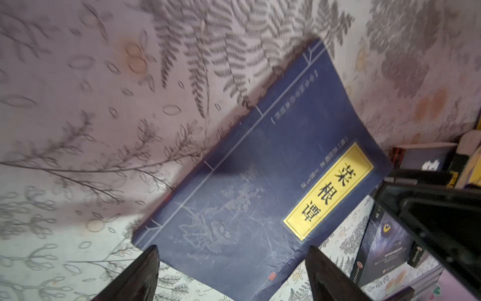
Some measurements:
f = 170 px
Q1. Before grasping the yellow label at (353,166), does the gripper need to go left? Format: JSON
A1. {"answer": false}

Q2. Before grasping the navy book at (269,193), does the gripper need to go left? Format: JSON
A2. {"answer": false}

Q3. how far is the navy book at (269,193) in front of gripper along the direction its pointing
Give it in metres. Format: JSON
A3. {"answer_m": 0.054}

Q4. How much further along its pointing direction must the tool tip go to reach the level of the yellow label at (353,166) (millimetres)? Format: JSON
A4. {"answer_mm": 86}

